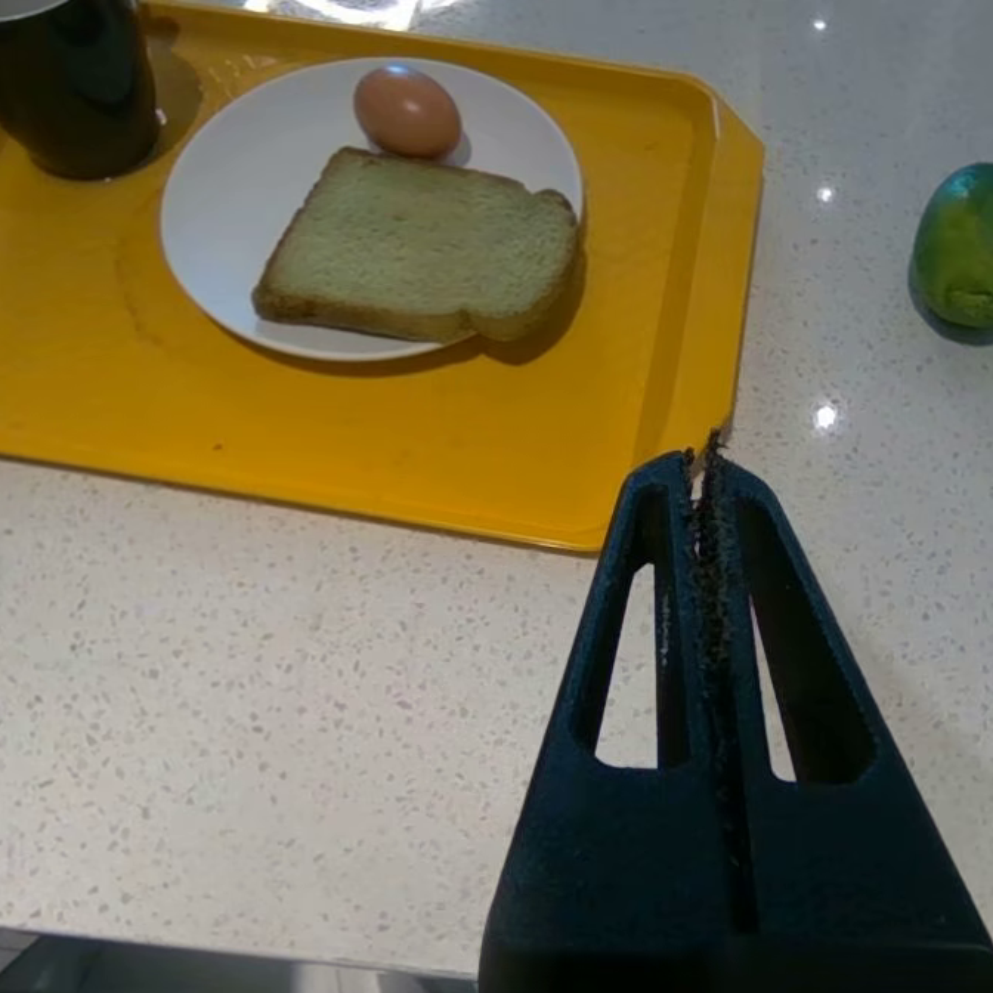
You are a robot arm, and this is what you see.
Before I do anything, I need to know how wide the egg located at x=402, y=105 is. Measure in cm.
5.5
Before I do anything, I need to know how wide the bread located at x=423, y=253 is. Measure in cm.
13.8
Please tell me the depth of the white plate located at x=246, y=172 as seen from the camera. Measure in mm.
474
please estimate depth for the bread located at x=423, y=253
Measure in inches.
16.9
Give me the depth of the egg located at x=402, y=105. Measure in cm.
46.2
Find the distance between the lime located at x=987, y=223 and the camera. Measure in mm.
416
